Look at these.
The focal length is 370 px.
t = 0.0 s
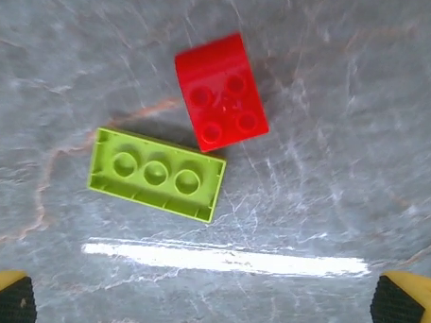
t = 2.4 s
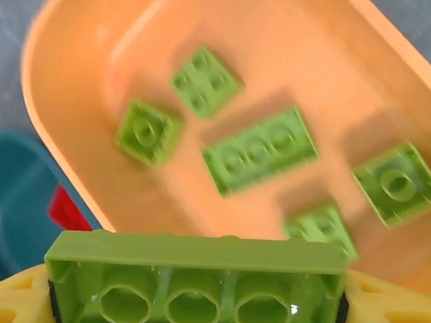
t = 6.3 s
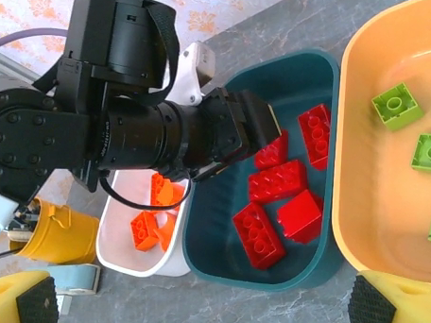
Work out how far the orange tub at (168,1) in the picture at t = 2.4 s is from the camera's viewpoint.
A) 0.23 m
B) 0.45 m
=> A)
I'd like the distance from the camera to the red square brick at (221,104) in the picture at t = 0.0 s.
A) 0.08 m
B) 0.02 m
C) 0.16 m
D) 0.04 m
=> C)
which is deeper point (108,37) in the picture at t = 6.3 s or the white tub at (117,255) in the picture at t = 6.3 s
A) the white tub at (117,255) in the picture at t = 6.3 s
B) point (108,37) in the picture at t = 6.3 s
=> A)
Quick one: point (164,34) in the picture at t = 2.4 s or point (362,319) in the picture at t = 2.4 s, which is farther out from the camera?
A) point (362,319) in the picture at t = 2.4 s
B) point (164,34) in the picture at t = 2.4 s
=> B)
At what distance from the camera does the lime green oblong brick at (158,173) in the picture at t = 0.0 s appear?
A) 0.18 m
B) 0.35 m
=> A)
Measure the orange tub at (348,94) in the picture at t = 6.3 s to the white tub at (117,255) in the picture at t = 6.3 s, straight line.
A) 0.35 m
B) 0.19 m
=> A)
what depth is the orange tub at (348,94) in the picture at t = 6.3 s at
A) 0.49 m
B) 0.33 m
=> B)
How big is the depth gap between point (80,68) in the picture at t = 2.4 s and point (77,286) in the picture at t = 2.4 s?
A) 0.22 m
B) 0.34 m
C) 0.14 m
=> C)
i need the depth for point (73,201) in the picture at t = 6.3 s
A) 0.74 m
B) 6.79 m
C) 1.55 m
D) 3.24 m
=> A)
